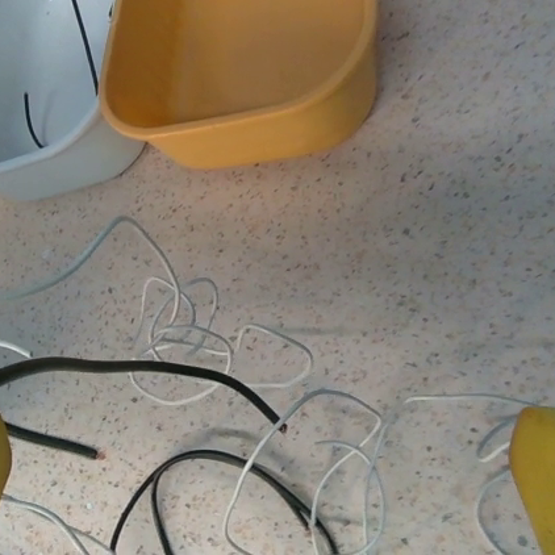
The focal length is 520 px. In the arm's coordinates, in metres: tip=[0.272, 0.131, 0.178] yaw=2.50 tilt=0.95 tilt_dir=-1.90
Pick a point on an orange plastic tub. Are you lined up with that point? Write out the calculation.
Orange plastic tub: pixel (241, 58)
Where the gripper would land, going straight down: (405, 459)
Error right in the image ≈ -0.076 m
Error up in the image ≈ 0.257 m
Image right, in the arm's axes = (cos(yaw), sin(yaw)) = (cos(2.50), sin(2.50)) = (-0.801, 0.598)
Image up, in the arm's axes = (-sin(yaw), cos(yaw)) = (-0.598, -0.801)
Move = error right × image right + error up × image up = -0.076 × (-0.801, 0.598) + 0.257 × (-0.598, -0.801) = (-0.093, -0.251) m
Goal = tip + move = (0.272, 0.131) + (-0.093, -0.251) = (0.179, -0.120) m
Length of the move = √((-0.093)² + (-0.251)²) = 0.268 m
Lined up (within 0.02 m)? 0.268 ≥ 0.02, so no
